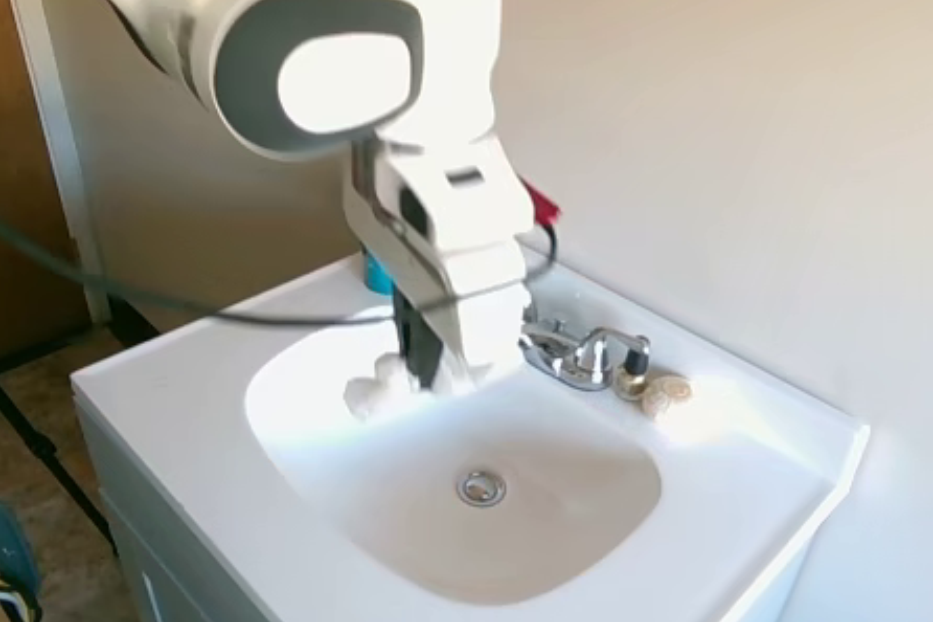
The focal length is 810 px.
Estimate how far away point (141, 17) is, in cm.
44.1
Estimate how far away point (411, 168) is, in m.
0.47
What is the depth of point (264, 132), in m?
0.40
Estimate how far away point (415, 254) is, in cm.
51.9
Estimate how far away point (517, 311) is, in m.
0.49
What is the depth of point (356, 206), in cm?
60.1
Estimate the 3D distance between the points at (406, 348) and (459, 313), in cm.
13.7
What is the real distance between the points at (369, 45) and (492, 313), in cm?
16.8
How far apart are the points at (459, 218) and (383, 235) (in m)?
0.13
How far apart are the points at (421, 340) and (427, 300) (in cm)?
6.6
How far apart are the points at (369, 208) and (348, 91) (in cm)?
18.5
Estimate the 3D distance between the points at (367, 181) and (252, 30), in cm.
14.0
